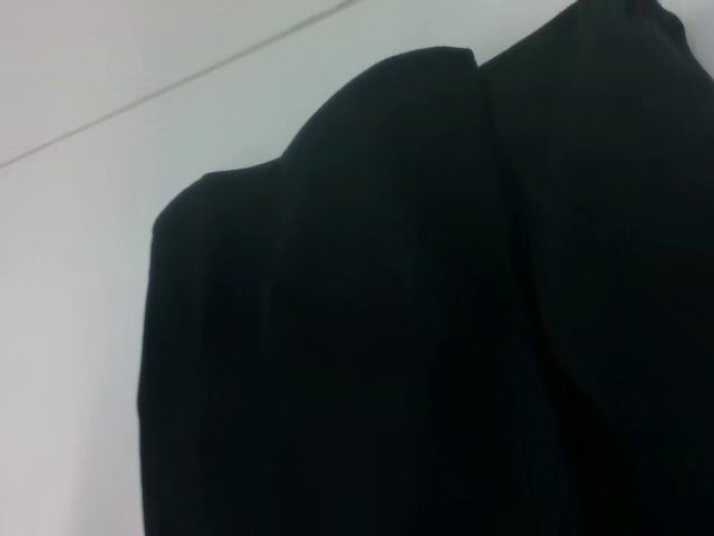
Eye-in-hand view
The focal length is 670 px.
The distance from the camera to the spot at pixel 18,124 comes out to 23.4 inches.
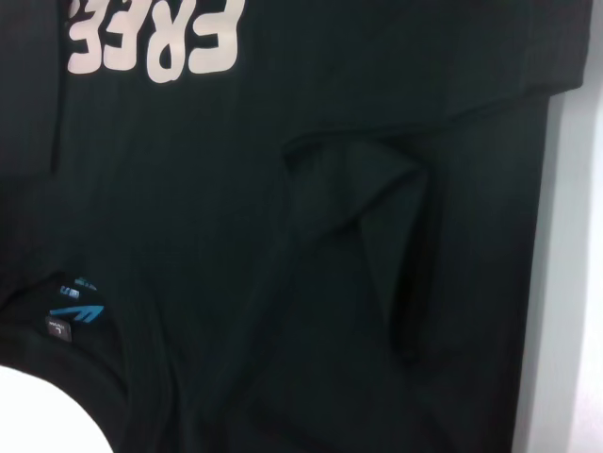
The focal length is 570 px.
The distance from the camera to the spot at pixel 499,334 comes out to 8.0 inches.
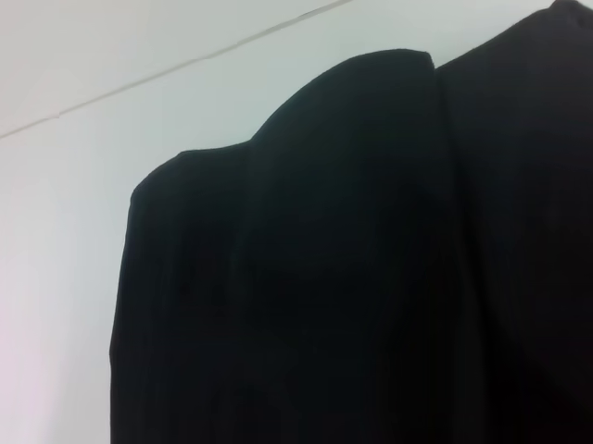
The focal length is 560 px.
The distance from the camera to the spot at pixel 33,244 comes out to 17.8 inches.
